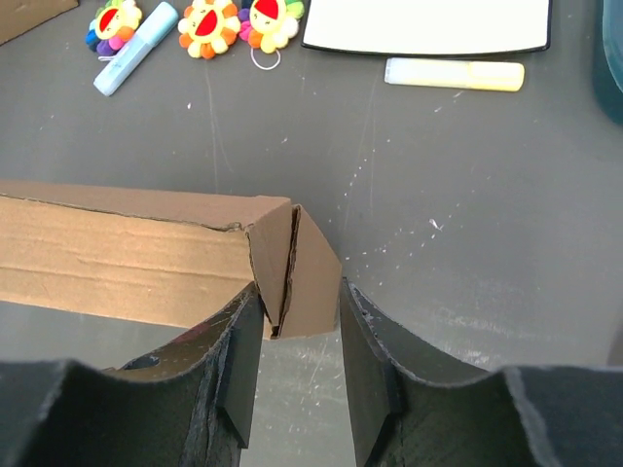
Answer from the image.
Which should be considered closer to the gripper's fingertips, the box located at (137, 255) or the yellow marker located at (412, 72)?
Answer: The box.
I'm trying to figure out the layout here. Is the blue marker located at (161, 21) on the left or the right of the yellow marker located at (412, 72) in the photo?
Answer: Left.
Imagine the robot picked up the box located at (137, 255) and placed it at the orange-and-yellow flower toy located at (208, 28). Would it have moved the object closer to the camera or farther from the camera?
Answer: Farther.
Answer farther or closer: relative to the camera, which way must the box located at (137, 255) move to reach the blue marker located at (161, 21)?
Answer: Farther.
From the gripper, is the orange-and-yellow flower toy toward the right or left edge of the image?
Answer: Left.
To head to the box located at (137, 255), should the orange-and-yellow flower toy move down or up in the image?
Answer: Down.
